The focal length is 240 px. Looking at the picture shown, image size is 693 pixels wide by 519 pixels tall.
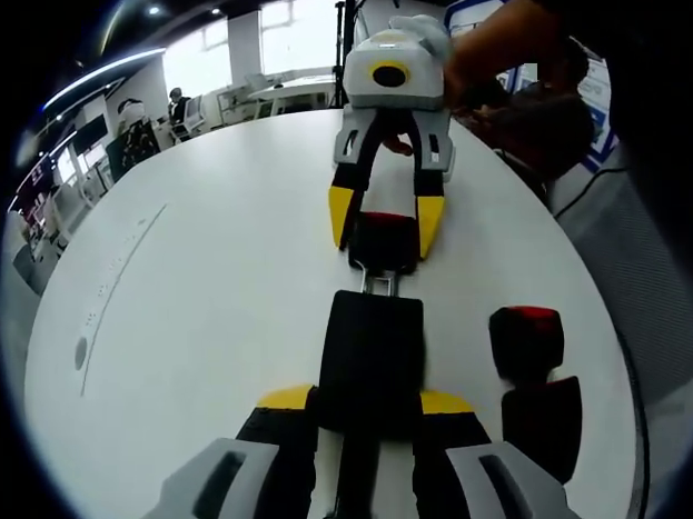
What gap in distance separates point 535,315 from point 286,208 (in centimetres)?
23.9

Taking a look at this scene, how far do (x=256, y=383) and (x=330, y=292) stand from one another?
0.268ft

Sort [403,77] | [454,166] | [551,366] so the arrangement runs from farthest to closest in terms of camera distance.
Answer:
1. [454,166]
2. [403,77]
3. [551,366]

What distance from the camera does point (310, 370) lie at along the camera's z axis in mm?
130

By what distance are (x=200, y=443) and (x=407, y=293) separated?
7.07 inches

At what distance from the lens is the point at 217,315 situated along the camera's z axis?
0.157 metres

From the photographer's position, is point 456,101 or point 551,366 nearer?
point 551,366

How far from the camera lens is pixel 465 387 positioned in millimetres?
115

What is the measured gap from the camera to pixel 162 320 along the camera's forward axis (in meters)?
0.154

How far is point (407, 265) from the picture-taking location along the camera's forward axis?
166 mm

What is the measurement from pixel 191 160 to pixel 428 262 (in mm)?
519

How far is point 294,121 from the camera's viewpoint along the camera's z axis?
0.492 meters

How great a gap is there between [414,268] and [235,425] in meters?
0.166

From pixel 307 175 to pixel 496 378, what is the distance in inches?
11.48

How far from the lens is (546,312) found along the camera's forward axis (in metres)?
0.110

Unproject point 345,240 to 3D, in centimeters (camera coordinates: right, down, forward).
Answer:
(-0.1, -1.5, 18.9)

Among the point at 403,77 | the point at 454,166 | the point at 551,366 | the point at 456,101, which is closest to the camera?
the point at 551,366

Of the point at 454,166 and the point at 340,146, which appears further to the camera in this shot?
the point at 454,166

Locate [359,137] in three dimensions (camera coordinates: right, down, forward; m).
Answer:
(0.010, -0.103, 0.179)

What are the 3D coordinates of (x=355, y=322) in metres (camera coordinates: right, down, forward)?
(0.004, 0.030, 0.110)

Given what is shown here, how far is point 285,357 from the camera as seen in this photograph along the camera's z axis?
0.446 feet

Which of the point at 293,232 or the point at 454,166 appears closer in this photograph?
the point at 293,232

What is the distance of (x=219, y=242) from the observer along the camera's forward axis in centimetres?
21.1
